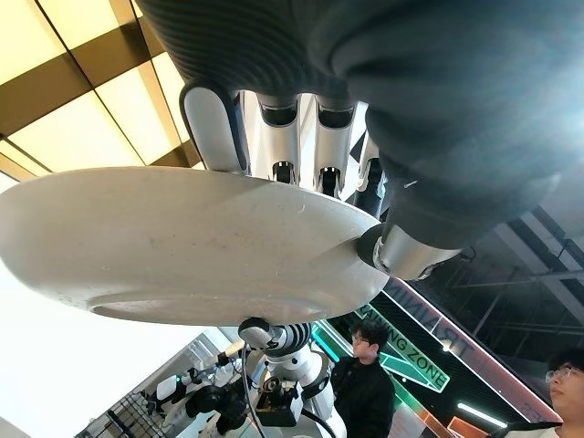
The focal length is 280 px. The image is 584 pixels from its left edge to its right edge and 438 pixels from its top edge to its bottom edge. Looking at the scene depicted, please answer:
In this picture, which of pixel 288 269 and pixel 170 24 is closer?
pixel 170 24

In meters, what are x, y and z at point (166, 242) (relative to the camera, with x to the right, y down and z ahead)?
(-0.047, 0.002, 0.101)

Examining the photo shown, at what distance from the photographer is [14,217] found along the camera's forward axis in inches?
3.92

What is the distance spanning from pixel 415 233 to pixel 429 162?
0.024 meters

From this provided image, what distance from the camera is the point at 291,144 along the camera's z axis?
154mm

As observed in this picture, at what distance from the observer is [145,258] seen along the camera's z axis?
0.103 m

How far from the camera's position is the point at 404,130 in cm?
5.8

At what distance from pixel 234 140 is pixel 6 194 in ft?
0.270

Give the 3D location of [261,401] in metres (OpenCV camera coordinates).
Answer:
(-0.038, 0.170, 0.293)

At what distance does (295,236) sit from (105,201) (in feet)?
0.214

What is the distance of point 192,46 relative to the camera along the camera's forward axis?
0.224 ft

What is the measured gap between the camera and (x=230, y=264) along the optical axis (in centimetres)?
11.0

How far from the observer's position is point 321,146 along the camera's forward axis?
154mm

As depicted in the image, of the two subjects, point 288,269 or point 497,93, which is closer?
point 497,93

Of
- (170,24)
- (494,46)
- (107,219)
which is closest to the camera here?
(494,46)

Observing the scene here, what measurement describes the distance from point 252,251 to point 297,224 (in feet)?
0.066

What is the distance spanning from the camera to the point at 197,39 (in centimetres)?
6.6

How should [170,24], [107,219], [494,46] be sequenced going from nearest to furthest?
[494,46] < [170,24] < [107,219]

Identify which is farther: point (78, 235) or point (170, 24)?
point (78, 235)

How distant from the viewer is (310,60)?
68 millimetres

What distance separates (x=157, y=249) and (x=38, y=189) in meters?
0.042

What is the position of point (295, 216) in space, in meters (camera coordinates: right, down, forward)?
(-0.001, -0.007, 0.105)

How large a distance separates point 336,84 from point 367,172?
5.9 cm
